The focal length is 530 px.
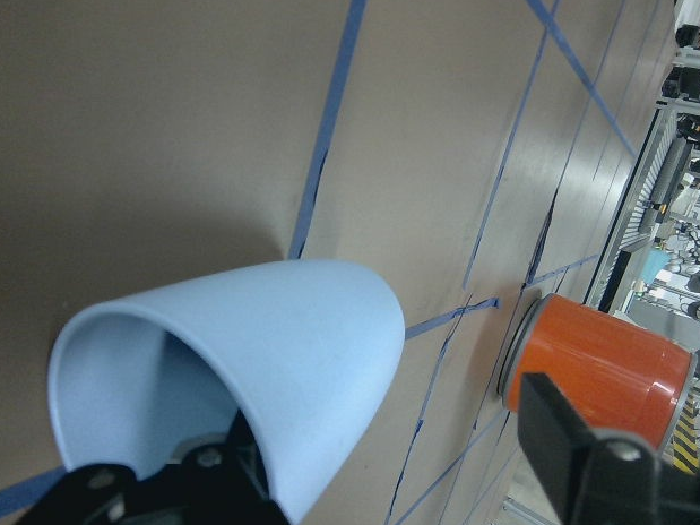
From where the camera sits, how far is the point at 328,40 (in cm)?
20.5

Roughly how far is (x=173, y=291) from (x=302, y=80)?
10.2 centimetres

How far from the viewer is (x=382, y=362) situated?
18.6 centimetres

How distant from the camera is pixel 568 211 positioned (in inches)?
28.39

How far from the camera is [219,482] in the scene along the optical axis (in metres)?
0.10

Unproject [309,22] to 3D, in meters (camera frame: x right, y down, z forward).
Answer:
(-0.015, -0.088, 0.193)

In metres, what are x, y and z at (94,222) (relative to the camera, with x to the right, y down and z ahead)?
(-0.072, -0.011, 0.152)

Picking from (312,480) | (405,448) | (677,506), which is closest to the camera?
(677,506)

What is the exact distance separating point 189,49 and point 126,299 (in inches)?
2.98

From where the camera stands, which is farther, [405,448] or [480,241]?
[405,448]

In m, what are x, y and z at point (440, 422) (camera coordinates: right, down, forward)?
(0.094, 0.166, 0.545)

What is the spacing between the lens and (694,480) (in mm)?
99

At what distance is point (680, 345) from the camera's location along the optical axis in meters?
0.67

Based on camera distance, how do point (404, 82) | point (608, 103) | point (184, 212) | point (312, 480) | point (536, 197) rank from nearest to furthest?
point (312, 480) → point (184, 212) → point (404, 82) → point (536, 197) → point (608, 103)

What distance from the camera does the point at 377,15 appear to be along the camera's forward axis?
0.736 feet

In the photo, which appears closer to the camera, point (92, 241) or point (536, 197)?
point (92, 241)

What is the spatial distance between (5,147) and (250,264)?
0.10 m

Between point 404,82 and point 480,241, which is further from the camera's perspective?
point 480,241

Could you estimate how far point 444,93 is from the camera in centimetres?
30.0

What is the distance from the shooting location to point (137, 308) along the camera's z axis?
0.13 metres

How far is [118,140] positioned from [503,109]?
0.30 metres

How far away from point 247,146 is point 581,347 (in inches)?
23.53

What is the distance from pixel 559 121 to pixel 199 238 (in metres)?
0.45
